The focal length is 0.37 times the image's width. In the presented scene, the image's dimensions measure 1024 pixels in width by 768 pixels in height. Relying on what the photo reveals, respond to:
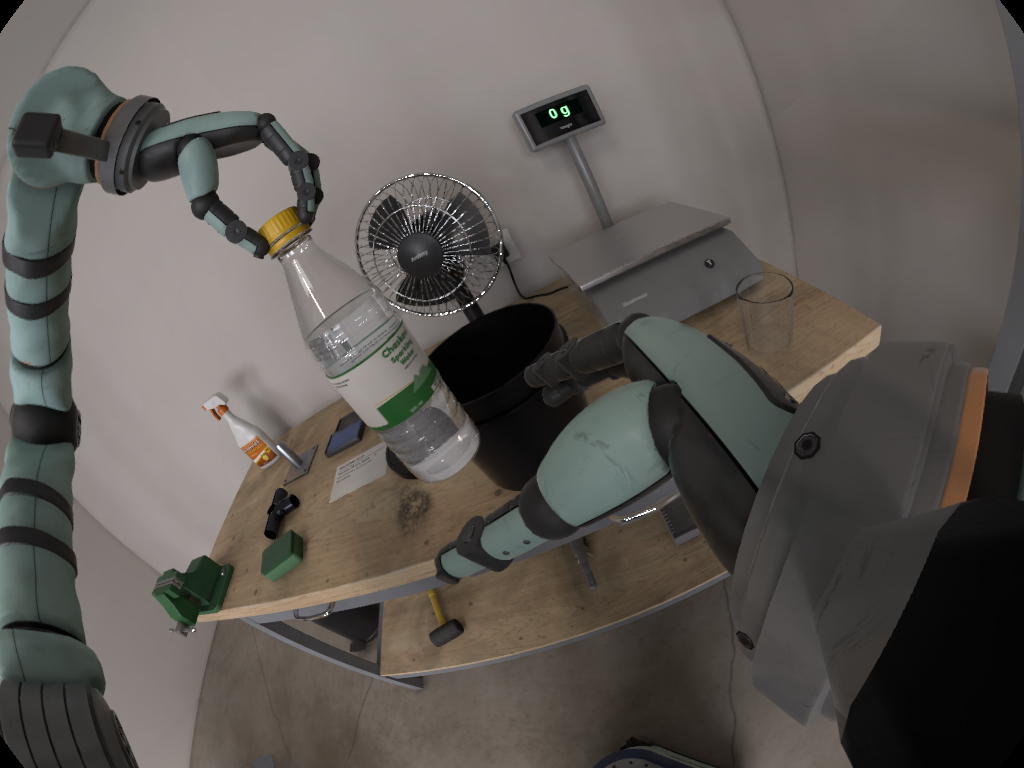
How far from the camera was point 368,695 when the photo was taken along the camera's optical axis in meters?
1.093

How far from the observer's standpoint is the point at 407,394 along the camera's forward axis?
231 millimetres

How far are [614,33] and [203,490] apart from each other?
211.2cm

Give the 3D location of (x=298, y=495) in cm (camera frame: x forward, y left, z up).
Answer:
(72.2, 48.0, -25.1)

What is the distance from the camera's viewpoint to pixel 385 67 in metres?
0.593

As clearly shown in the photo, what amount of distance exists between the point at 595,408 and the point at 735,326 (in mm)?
532

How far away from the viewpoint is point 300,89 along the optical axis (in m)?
0.578

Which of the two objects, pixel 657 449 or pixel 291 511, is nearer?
pixel 657 449

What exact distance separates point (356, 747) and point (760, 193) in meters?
2.440

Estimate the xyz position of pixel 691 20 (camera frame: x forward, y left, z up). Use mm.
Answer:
(560, -467, 946)

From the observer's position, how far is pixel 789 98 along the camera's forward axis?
58.6cm

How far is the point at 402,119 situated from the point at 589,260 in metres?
0.536

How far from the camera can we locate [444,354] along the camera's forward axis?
0.512m

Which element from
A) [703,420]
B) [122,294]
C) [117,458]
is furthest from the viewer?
[117,458]

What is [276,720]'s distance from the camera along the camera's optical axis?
1.051 metres

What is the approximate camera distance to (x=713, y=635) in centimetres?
82.8

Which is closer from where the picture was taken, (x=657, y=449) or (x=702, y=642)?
(x=657, y=449)

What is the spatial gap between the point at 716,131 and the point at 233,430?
1575 millimetres

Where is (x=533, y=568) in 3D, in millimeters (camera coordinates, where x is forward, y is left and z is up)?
(1062, -67, -571)

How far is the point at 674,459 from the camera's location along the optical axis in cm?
6.7

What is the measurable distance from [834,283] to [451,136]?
1165 mm

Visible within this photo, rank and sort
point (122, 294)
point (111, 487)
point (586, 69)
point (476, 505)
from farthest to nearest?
point (111, 487)
point (122, 294)
point (586, 69)
point (476, 505)
